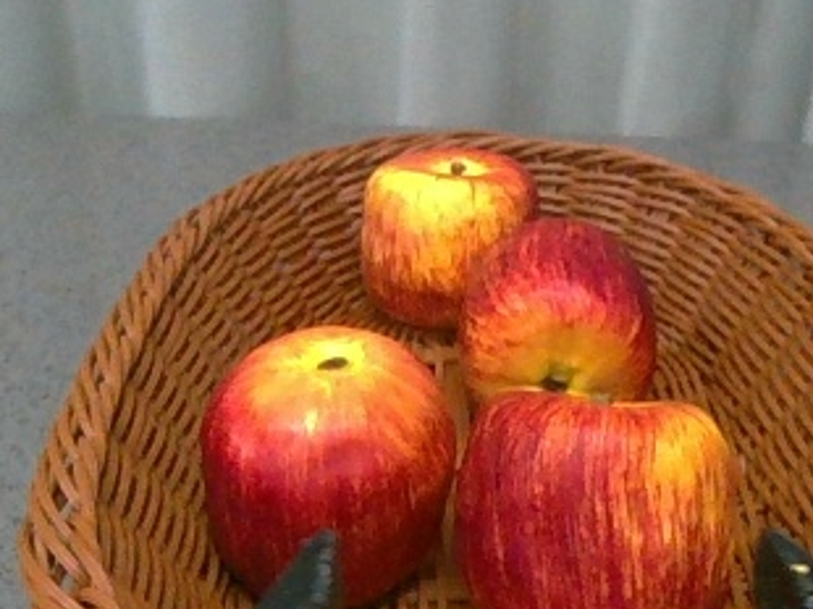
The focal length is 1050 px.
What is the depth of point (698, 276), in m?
0.41
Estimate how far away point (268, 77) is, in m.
0.69
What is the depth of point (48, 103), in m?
0.70
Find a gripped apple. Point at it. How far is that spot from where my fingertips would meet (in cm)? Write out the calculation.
Where the fingertips would meet: at (526, 549), depth ~ 10.2 cm
Gripped apple: at (439, 206), depth ~ 37.5 cm
Ahead = object depth - fingertip depth = 37.5 - 10.2 = 27.3 cm
Right of the fingertips ~ -0.7 cm
Down from the fingertips ~ -6.5 cm
Total distance = sqrt(ahead**2 + right**2 + down**2) = sqrt(27.3**2 + (-0.7)**2 + (-6.5)**2) = 28.1 cm
